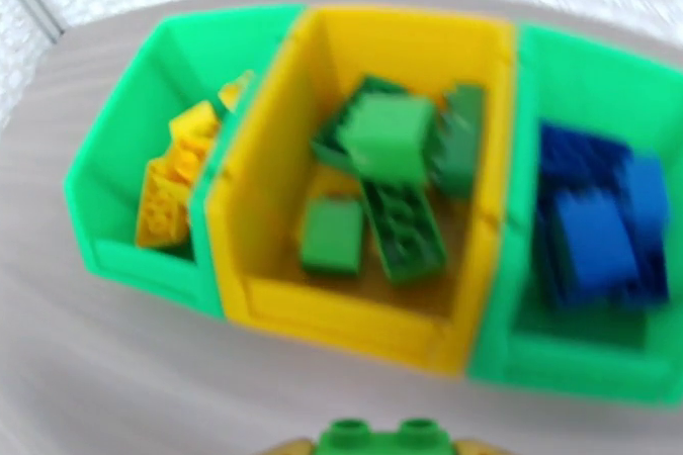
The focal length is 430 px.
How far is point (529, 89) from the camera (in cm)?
17.9
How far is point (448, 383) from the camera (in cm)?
21.4
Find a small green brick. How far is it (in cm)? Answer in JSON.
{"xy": [334, 223], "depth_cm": 22.8}
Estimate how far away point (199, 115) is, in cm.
25.0
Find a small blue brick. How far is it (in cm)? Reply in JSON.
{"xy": [646, 204], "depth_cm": 16.6}
